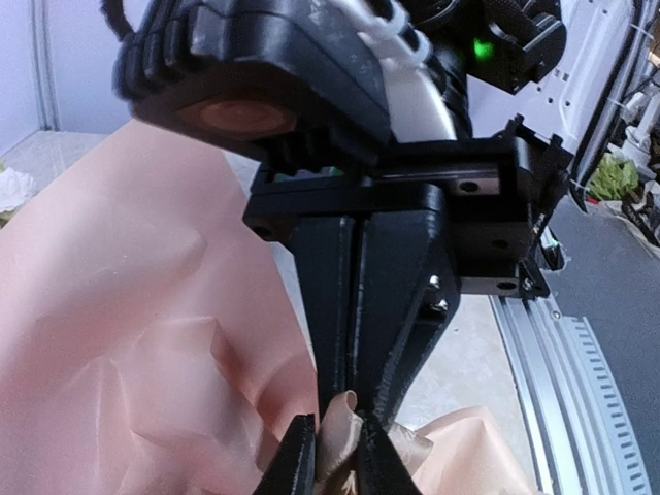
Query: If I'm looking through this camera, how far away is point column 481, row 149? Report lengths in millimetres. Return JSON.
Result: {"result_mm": 100}
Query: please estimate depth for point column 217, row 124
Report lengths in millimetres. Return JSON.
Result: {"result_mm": 61}
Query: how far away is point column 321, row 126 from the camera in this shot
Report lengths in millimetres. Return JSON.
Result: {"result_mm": 64}
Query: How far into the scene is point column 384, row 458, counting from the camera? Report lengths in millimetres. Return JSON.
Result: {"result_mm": 69}
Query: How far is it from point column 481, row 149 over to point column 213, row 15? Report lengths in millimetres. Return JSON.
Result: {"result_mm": 86}
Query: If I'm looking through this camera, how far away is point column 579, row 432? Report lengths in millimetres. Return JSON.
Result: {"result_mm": 230}
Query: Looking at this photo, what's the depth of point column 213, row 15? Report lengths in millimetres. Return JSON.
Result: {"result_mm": 39}
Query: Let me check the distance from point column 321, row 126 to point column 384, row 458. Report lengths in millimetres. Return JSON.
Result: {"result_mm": 69}
